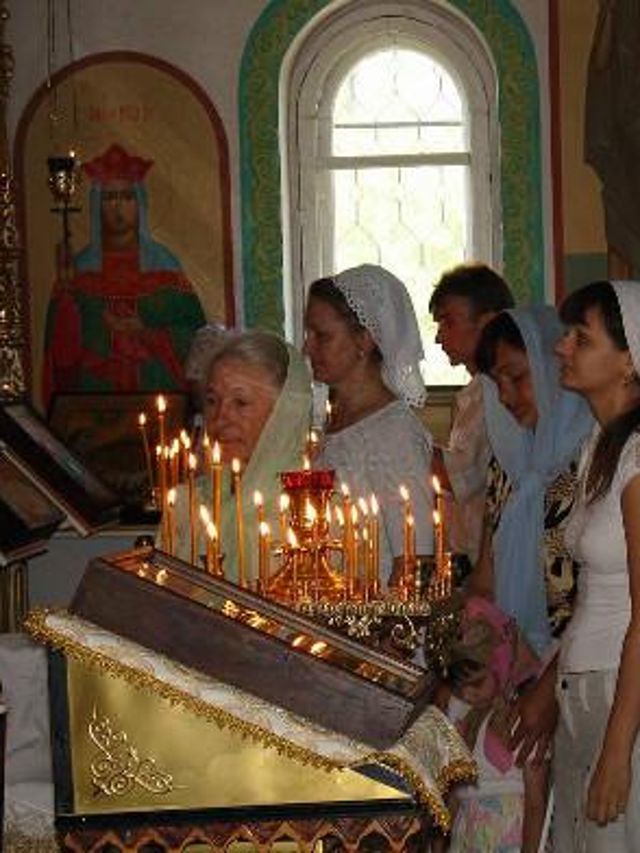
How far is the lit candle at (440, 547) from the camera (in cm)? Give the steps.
Opposite edges: (441, 511), (441, 594)
Physical size ~ 17.0 cm
Size in the image = 594 - 511 = 83 px
Focal length ~ 2060 px
Distance = focal length * physical size / size in the image = 2060 * 17.0 / 83 = 421.9 cm
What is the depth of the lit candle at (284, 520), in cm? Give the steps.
Opposite edges: (281, 488), (283, 544)
Physical size ~ 11.3 cm
Size in the image = sqrt((283 - 281)**2 + (544 - 488)**2) = 56 px
Distance = focal length * physical size / size in the image = 2060 * 11.3 / 56 = 415.7 cm
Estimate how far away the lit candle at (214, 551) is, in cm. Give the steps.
Opposite edges: (214, 522), (213, 575)
Physical size ~ 10.4 cm
Size in the image = sqrt((214 - 213)**2 + (575 - 522)**2) = 53 px
Distance = focal length * physical size / size in the image = 2060 * 10.4 / 53 = 404.2 cm
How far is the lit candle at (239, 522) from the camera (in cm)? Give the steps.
Opposite edges: (235, 457), (242, 586)
Physical size ~ 27.5 cm
Size in the image = sqrt((242 - 235)**2 + (586 - 457)**2) = 129 px
Distance = focal length * physical size / size in the image = 2060 * 27.5 / 129 = 439.1 cm
